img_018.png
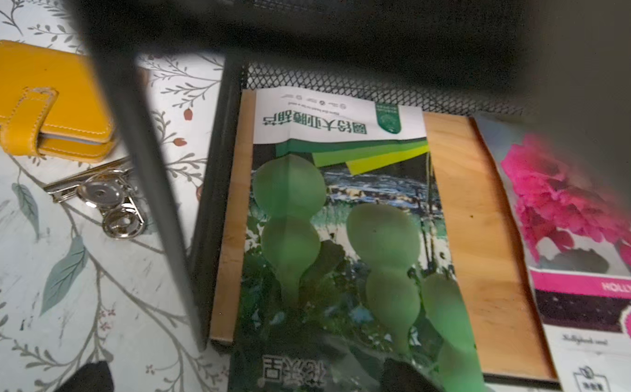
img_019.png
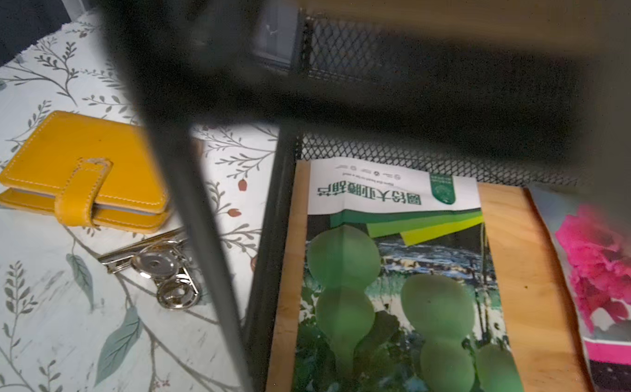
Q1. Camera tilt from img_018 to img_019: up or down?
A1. up

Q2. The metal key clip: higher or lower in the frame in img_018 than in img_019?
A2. higher

